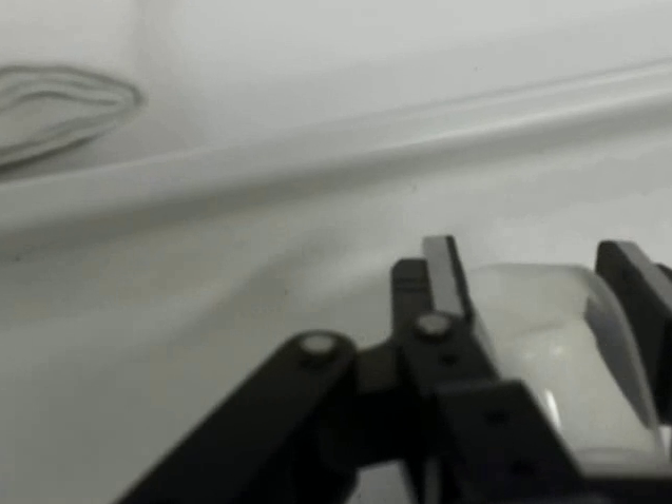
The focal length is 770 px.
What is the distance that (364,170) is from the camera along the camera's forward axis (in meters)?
0.215

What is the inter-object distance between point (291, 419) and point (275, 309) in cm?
11.5

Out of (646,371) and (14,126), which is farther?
(14,126)

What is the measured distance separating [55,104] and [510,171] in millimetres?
127

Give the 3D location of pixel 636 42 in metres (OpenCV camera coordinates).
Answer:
(0.098, -0.068, 0.243)

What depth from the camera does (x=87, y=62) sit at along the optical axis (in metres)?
0.186

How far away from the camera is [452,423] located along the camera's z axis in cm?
9.7

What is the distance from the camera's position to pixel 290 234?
0.728 ft

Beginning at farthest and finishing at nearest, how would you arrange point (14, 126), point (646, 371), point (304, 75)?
point (304, 75), point (14, 126), point (646, 371)

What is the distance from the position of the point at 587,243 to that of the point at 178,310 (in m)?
0.121

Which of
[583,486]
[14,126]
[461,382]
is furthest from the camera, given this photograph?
[14,126]

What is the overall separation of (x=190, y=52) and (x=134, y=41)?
36mm

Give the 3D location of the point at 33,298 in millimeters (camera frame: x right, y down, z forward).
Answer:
(-80, 12, 214)

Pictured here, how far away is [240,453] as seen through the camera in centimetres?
9.9

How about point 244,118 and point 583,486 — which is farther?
point 244,118

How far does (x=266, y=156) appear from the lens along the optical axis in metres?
0.204

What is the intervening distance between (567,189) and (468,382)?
0.454ft

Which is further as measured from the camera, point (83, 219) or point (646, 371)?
point (83, 219)

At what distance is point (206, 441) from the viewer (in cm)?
10.2

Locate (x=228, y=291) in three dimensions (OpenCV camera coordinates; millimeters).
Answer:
(-30, 11, 219)

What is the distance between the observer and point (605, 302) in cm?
16.0

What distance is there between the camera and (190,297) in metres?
0.218

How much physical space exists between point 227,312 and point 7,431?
0.063 m
